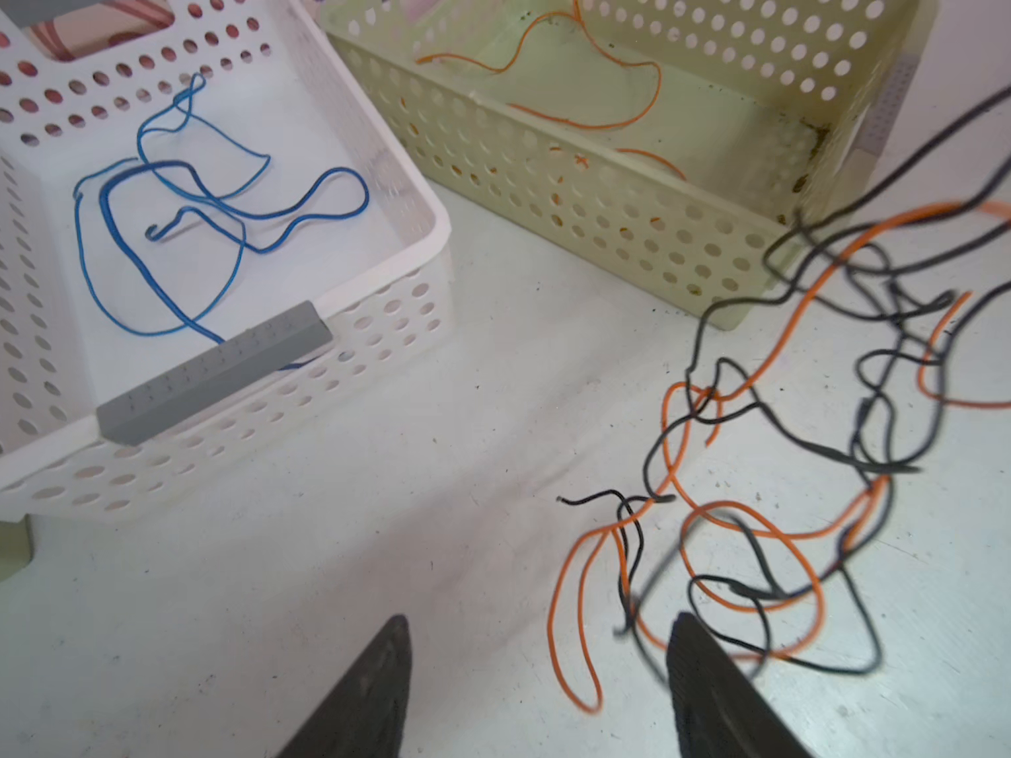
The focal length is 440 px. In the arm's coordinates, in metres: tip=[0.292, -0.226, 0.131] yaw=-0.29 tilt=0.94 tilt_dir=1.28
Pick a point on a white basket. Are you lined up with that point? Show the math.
White basket: pixel (15, 361)
Spot straight below the gripper: (538, 639)
Gap right in the image ≈ -0.251 m
Gap up in the image ≈ 0.114 m
Image right, in the arm's axes = (cos(yaw), sin(yaw)) = (cos(-0.29), sin(-0.29)) = (0.958, -0.286)
Image up, in the arm's axes = (-sin(yaw), cos(yaw)) = (0.286, 0.958)
Move = gap right · image right + gap up · image up = -0.251 · (0.958, -0.286) + 0.114 · (0.286, 0.958) = (-0.208, 0.181) m
Target = tip + move = (0.292, -0.226) + (-0.208, 0.181) = (0.084, -0.045) m
Length of the move = √((-0.208)² + 0.181²) = 0.276 m
Lined up (within 0.02 m)? 0.276 ≥ 0.02, so no
